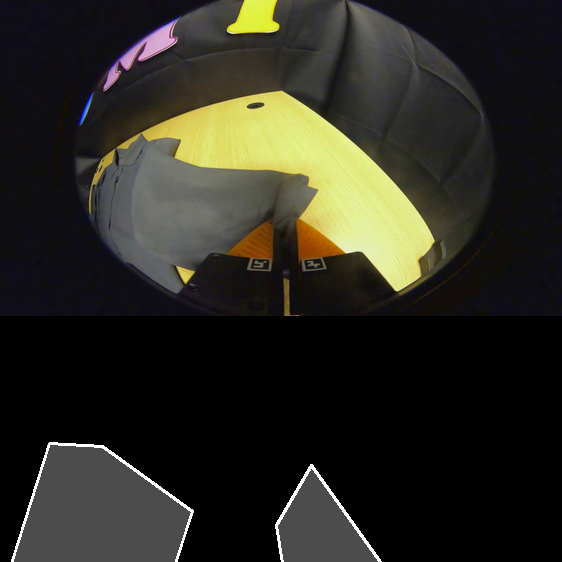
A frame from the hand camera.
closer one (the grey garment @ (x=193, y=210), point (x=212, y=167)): the grey garment @ (x=193, y=210)
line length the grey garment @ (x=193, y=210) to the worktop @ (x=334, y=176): 0.202 meters
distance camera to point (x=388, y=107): 0.324 meters
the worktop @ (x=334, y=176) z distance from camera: 0.192 meters
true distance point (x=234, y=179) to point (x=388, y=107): 0.489 meters
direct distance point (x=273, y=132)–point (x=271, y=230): 0.213 meters
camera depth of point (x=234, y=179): 0.188 meters
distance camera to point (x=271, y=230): 0.114 meters
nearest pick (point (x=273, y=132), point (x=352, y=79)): point (x=273, y=132)
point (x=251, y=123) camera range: 0.312 meters
